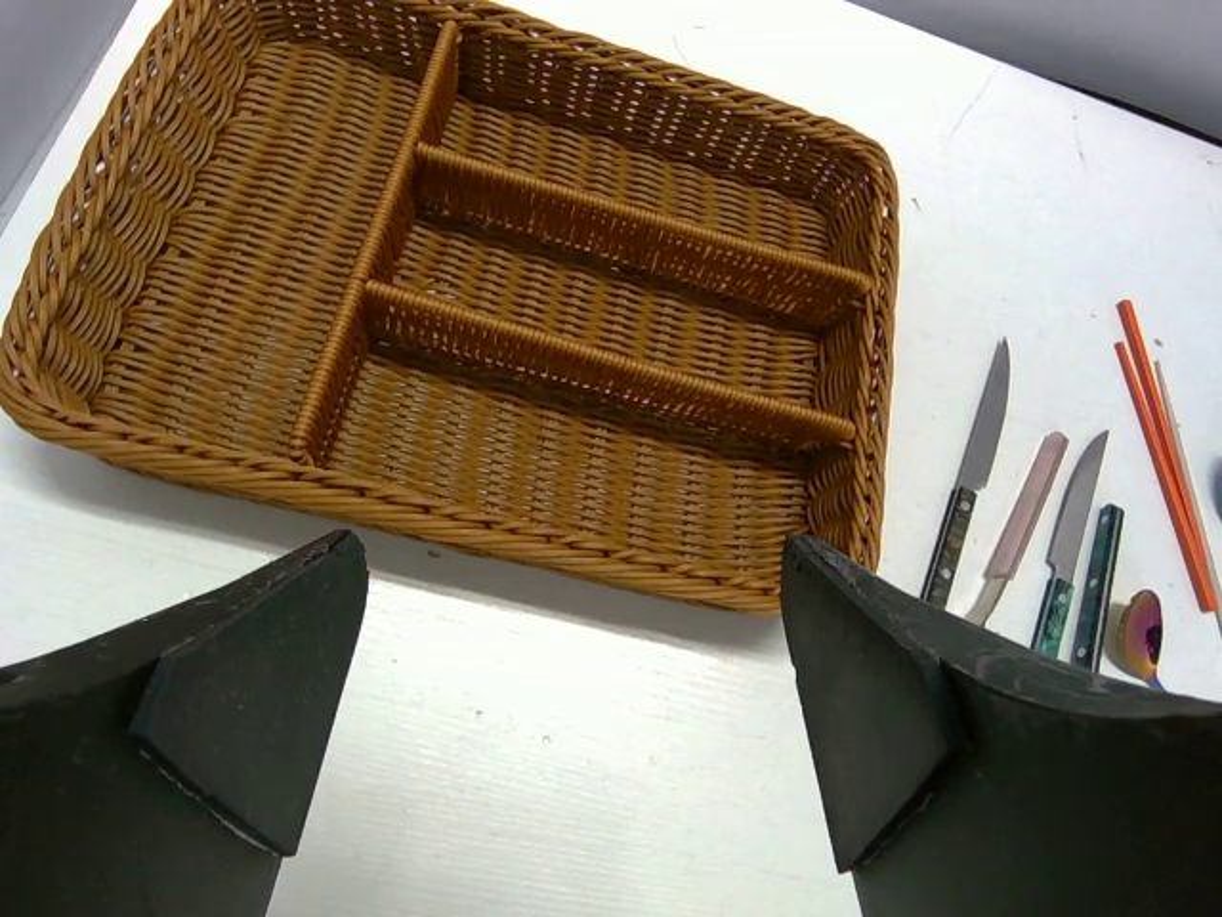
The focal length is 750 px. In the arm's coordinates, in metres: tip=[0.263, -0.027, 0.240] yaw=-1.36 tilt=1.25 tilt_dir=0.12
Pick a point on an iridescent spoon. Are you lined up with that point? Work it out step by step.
Iridescent spoon: pixel (1138, 639)
Where the gripper would land, going straight down: (463, 662)
Offset right in the picture: about 0.386 m
Offset up in the picture: about 0.020 m
Picture right, in the arm's axes = (cos(yaw), sin(yaw)) = (cos(-1.36), sin(-1.36)) = (0.209, -0.978)
Picture up, in the arm's axes = (-sin(yaw), cos(yaw)) = (0.978, 0.209)
Move = offset right * picture right + offset up * picture up = 0.386 * (0.209, -0.978) + 0.020 * (0.978, 0.209) = (0.100, -0.373) m
Goal = tip + move = (0.263, -0.027) + (0.100, -0.373) = (0.363, -0.400) m
Length of the move = sqrt(0.100^2 + (-0.373)^2) = 0.386 m
Lined up (within 0.02 m)? 0.386 >= 0.02, so no
